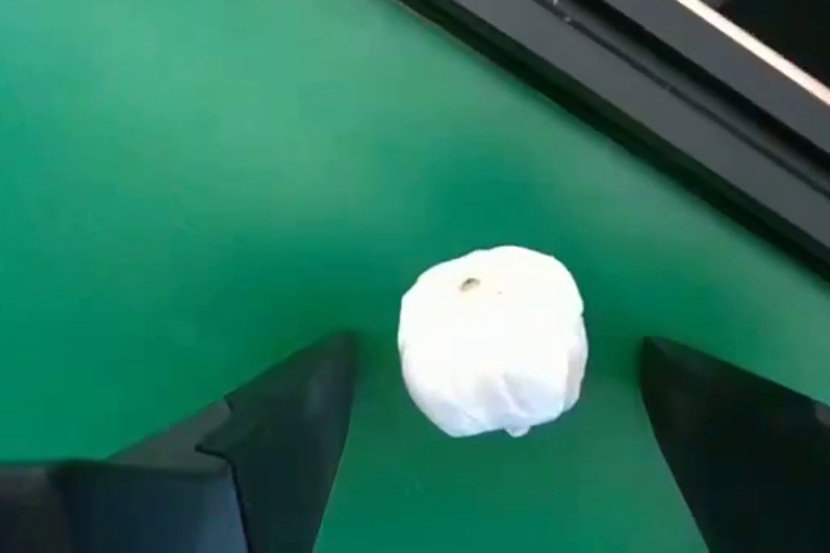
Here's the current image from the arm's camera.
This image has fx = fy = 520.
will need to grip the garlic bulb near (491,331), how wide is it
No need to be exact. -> approximately 0.03 metres
